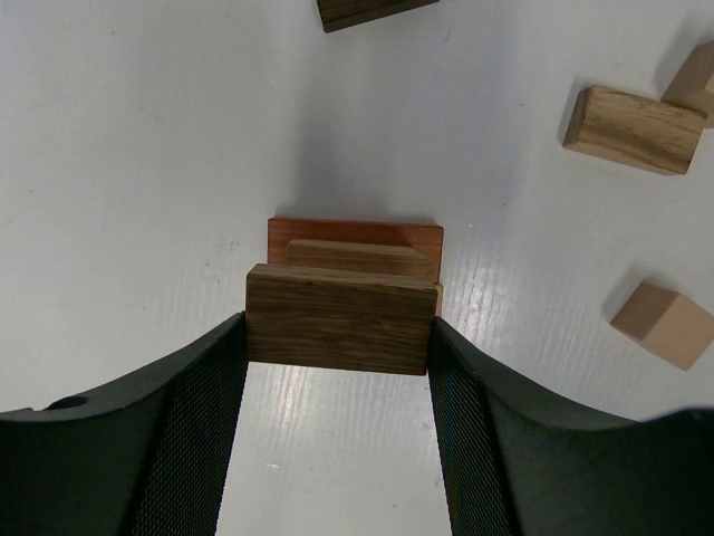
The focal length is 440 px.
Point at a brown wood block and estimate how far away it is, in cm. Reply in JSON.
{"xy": [640, 133], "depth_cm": 21.1}
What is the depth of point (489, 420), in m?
0.080
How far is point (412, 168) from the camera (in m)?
0.230
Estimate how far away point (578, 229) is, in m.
0.235
